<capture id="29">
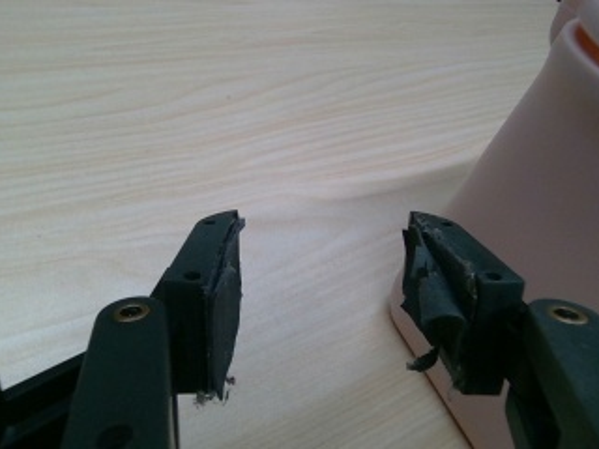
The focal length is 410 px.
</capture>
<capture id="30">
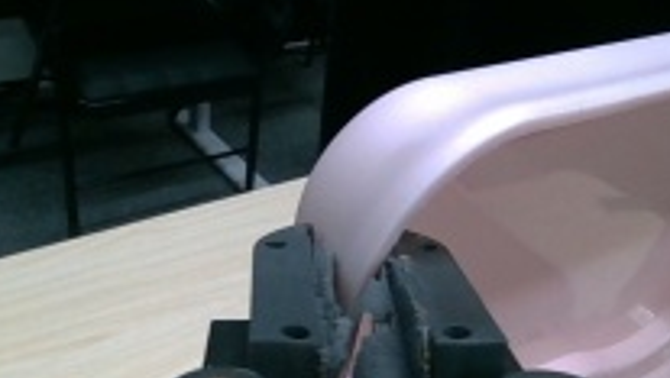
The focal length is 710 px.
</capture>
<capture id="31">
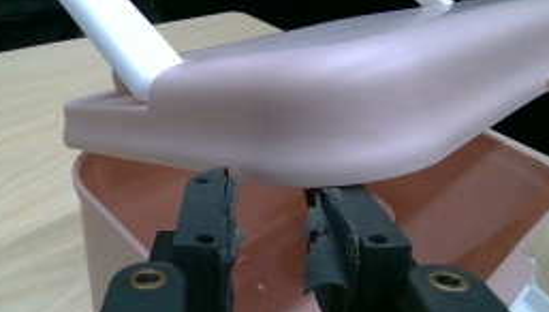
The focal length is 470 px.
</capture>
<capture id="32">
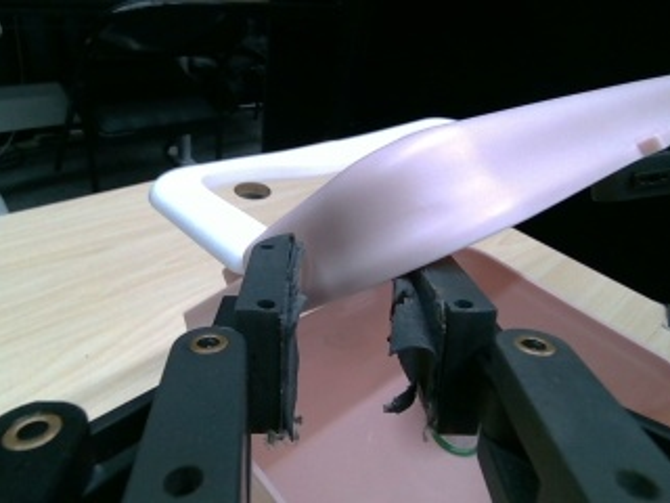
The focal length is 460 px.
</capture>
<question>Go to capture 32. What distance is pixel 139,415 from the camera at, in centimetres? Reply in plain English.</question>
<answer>6.5 centimeters.</answer>
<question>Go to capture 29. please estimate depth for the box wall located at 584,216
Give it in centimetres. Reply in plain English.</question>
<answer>I'd estimate 9.9 centimeters.</answer>
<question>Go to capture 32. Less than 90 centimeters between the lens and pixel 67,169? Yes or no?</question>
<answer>no</answer>
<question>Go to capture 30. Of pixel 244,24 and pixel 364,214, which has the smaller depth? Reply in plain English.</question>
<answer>That would be pixel 364,214.</answer>
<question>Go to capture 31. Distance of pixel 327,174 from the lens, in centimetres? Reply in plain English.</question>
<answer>About 9.9 centimeters from the camera.</answer>
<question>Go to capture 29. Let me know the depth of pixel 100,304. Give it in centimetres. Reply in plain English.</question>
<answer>Its depth is about 16.2 centimeters.</answer>
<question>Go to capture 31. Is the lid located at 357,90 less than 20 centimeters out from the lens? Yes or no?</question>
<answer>yes</answer>
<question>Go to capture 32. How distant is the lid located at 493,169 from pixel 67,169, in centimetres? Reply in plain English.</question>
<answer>206.8 centimeters or so.</answer>
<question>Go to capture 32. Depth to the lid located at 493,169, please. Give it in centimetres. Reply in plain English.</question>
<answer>It's 9.6 centimeters away.</answer>
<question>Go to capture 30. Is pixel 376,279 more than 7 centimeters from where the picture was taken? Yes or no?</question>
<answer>yes</answer>
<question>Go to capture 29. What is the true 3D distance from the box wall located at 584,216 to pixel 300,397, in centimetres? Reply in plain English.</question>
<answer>Roughly 11.3 centimeters.</answer>
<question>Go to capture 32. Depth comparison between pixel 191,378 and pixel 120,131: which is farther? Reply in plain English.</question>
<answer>The more distant is pixel 120,131.</answer>
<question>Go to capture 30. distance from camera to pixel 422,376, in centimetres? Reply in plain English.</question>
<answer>Around 7.9 centimeters.</answer>
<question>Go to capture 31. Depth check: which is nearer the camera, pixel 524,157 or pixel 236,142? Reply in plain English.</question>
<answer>Pixel 236,142.</answer>
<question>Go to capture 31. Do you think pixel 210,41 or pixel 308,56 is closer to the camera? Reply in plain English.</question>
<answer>I'd say pixel 308,56.</answer>
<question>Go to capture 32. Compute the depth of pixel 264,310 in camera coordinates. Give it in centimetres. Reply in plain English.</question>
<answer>Estimated at 7.4 centimeters.</answer>
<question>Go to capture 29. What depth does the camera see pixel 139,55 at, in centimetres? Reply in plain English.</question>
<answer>Close to 27.5 centimeters.</answer>
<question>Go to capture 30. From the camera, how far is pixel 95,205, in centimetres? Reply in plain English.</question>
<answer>Close to 168.4 centimeters.</answer>
